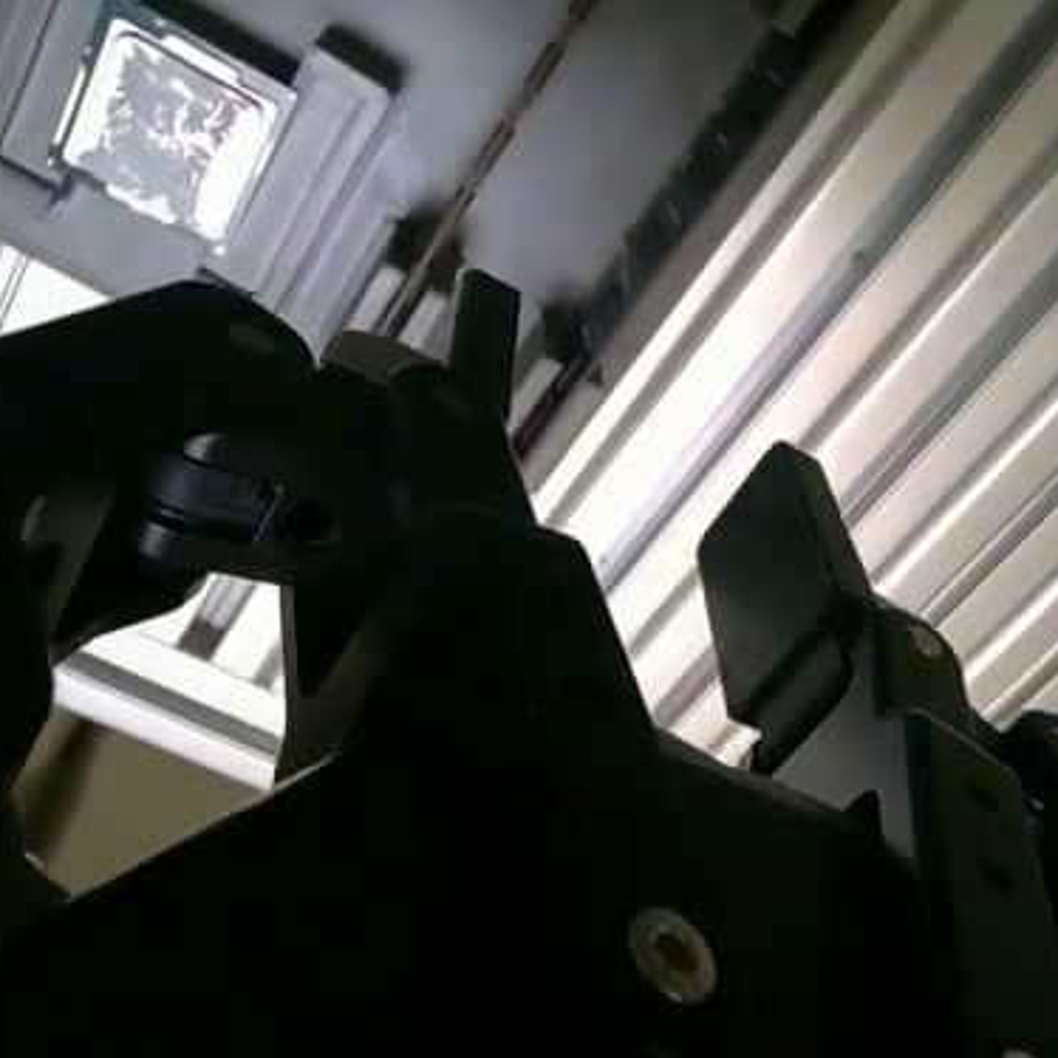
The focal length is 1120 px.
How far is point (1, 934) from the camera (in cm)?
6.1
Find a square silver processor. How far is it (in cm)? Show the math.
Location: (173, 125)
Endpoints: (79, 77), (261, 168)
Span in the image = sqrt((261 - 79)^2 + (168 - 77)^2) = 203 px
Physical span ≈ 3.6 cm
Depth = focal length * physical span / span in the image = 1120 * 3.6 / 203 = 19.9 cm
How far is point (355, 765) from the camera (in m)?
0.077
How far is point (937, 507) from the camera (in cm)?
27.9
